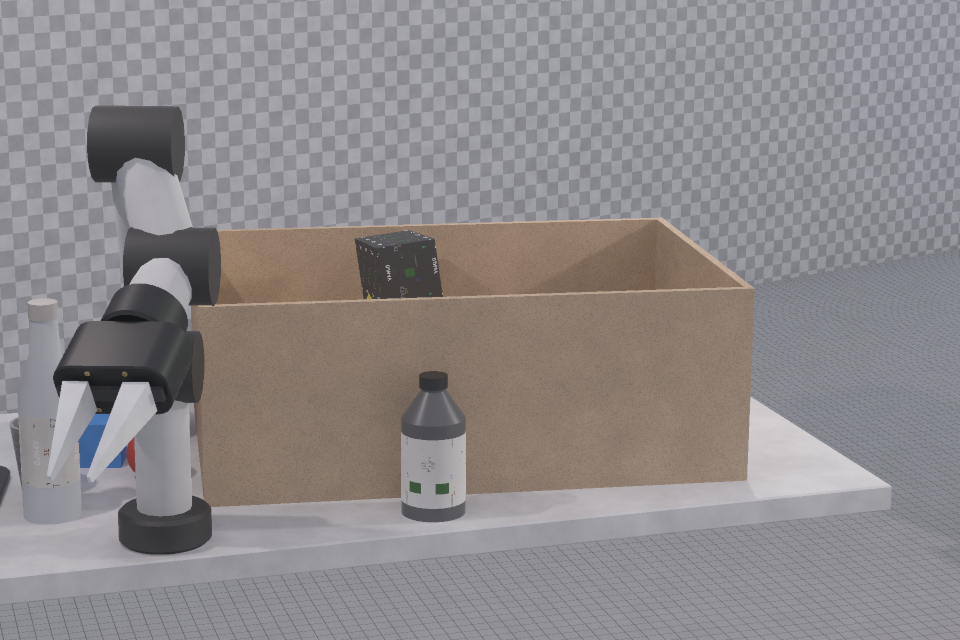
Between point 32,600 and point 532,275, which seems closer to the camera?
point 32,600

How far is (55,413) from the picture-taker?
2.058m

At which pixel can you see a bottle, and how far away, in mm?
[40,425], 2057 mm

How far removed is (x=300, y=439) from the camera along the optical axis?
7.012 feet

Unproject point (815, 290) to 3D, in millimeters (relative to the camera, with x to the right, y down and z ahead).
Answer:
(1089, -96, 6508)

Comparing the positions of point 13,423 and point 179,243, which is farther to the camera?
point 13,423

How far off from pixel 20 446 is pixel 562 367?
0.578m

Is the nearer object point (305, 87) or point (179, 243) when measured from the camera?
point (179, 243)

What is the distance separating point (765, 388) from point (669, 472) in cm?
322.0

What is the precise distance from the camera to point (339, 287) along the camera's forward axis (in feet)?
8.222

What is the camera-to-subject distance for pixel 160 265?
180.0cm

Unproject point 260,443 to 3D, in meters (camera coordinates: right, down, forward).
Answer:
(-0.233, 0.131, 2.131)

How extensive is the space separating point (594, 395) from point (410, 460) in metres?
0.226

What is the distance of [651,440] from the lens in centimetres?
220.4

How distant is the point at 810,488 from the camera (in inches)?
87.00

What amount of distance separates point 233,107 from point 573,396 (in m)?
3.290

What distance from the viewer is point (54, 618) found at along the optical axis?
3.822 metres

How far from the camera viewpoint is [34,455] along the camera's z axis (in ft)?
6.781
